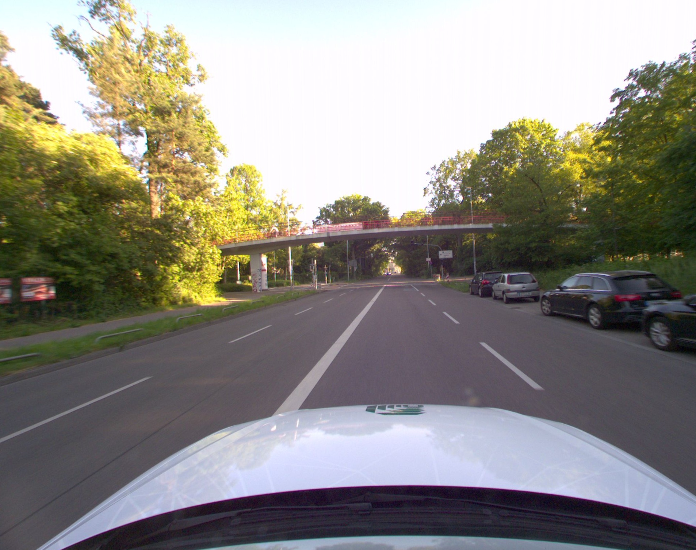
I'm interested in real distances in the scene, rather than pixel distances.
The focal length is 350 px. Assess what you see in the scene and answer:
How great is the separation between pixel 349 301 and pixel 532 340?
13.0 meters

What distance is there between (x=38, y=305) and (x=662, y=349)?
22.3 metres

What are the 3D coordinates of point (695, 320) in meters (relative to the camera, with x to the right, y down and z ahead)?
(5.85, 0.75, 5.28)

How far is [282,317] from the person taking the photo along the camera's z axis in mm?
14588

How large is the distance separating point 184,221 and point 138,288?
184 inches

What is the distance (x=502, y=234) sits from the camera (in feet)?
86.6

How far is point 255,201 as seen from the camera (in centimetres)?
7976

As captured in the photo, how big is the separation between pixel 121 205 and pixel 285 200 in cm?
5041

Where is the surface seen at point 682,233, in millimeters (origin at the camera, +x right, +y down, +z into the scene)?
(13123, -1586, 12326)

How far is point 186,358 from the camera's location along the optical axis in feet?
26.0

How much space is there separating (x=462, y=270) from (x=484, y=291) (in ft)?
156

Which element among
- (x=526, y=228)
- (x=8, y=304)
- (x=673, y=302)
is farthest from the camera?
(x=526, y=228)

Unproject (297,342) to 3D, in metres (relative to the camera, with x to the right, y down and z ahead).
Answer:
(-1.10, 1.53, 8.33)

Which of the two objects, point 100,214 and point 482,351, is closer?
point 482,351

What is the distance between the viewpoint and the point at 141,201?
19497 mm

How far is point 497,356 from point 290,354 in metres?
3.92

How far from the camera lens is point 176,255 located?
77.9 feet

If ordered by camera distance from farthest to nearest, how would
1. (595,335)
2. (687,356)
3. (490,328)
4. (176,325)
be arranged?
1. (176,325)
2. (490,328)
3. (595,335)
4. (687,356)

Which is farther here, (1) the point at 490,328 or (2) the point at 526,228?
(2) the point at 526,228

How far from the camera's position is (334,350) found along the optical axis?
703 cm

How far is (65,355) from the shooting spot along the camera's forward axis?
886 centimetres

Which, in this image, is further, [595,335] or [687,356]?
[595,335]

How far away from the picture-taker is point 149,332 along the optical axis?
11.6 meters
